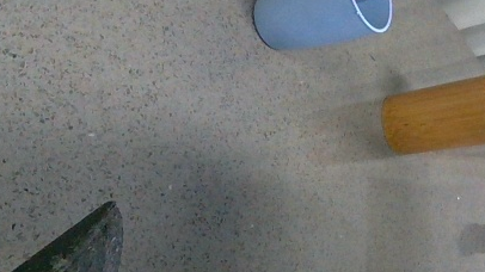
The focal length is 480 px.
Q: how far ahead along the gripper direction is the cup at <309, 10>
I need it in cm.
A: Around 30.0 cm to go.
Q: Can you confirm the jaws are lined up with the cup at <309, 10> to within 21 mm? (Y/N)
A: N.
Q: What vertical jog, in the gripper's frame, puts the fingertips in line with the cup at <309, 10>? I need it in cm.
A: The gripper should go 3.8 cm down.
